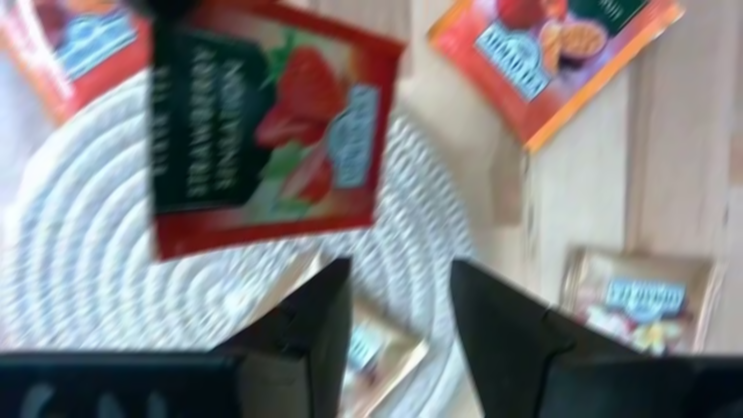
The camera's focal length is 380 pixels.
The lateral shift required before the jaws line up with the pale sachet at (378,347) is 0.9 cm left.
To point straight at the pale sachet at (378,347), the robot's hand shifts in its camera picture down.
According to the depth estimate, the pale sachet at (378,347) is 15.3 cm from the camera.
